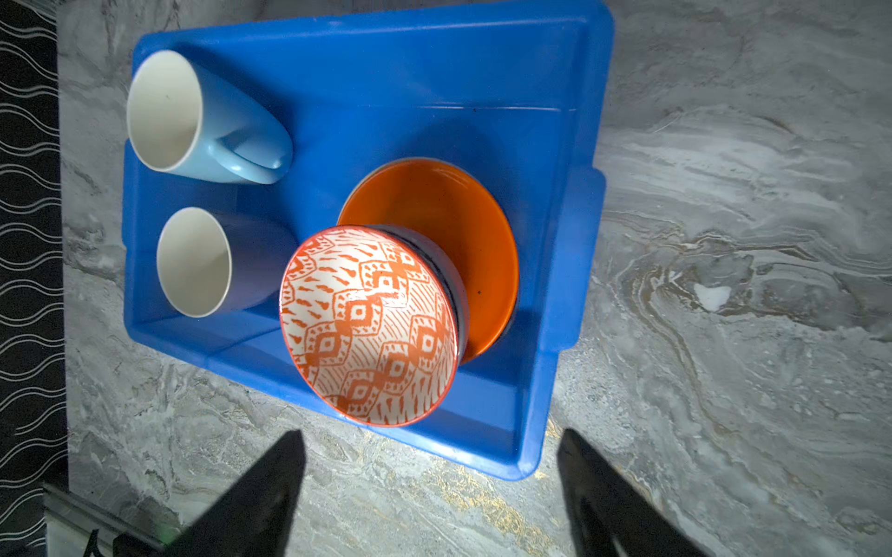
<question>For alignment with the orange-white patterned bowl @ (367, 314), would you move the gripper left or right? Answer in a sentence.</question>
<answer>Relative to the end effector, the orange-white patterned bowl @ (367, 314) falls on the left.</answer>
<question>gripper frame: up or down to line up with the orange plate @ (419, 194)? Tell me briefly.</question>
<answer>You'd move up.</answer>
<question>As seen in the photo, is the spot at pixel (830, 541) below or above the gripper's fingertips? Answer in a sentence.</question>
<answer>The spot at pixel (830, 541) appears below the gripper's fingertips in the photo.</answer>
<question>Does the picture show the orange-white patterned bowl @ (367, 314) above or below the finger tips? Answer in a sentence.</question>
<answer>The orange-white patterned bowl @ (367, 314) appears above the finger tips in the picture.</answer>
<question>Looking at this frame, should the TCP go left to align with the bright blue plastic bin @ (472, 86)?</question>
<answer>Nope</answer>
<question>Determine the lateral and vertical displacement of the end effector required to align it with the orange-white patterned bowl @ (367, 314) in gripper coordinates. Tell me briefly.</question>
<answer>Move 3.9cm left and 3.0cm down.</answer>
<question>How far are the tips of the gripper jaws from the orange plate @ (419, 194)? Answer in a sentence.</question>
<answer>The gap from the gripper tips to the orange plate is around 17.5cm.</answer>
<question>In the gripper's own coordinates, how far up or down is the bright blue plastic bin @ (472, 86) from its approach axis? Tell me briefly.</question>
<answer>The gripper should go 9.8cm up.</answer>
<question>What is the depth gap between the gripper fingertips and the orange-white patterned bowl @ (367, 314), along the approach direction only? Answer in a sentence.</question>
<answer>Along the gripper's pointing direction, the orange-white patterned bowl @ (367, 314) lies ahead of the fingertips by 11.1cm.</answer>
